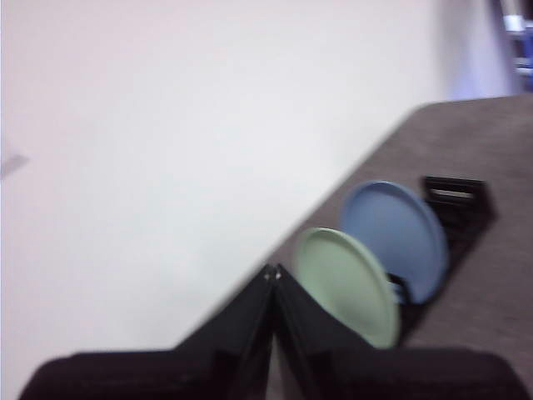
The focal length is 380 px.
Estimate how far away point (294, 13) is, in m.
0.878
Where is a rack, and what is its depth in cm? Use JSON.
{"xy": [458, 204], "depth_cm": 66.2}
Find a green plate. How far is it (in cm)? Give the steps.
Location: (350, 287)
Edges: (301, 234), (398, 331)
Size in pixels = √((398 − 301)² + (331 − 234)²) = 137 px
Physical size ≈ 19.5 cm
Depth = focal length × physical size / size in pixels = 380 × 19.5 / 137 = 54.1 cm
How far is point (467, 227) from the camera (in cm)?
63.6
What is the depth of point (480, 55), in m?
1.368
